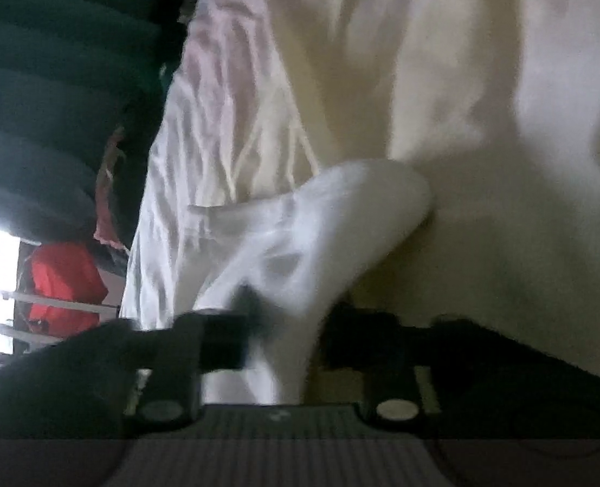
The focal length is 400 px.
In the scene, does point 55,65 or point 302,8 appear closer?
point 302,8

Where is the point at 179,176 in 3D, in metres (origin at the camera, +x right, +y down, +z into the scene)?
(-0.132, -0.072, 0.422)

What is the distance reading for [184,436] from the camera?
2.12 inches

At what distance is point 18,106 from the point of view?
121.6 cm

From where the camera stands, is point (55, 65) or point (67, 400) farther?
point (55, 65)

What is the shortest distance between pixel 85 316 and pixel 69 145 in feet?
2.154

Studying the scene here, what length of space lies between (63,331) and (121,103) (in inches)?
35.03

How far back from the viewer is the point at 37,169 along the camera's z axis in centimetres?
130.6

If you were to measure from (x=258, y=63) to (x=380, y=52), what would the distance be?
0.476 feet

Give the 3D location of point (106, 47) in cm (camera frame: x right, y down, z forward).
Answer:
(-76.4, -76.0, 132.2)

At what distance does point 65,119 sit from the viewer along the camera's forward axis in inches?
51.93

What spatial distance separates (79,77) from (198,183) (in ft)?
4.385

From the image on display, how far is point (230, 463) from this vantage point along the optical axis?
4.9cm

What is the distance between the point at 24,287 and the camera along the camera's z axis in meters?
1.151

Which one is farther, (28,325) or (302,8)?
(28,325)

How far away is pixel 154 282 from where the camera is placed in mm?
439

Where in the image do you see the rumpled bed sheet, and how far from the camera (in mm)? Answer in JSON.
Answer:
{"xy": [518, 26], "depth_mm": 129}

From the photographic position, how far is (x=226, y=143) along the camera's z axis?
0.330 m
